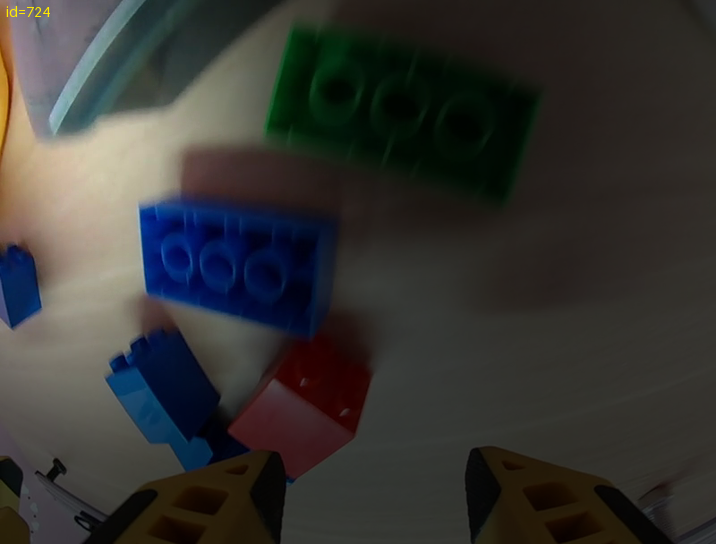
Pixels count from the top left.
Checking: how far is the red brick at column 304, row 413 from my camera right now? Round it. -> 0.11 meters
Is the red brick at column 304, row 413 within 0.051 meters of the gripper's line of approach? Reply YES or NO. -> YES
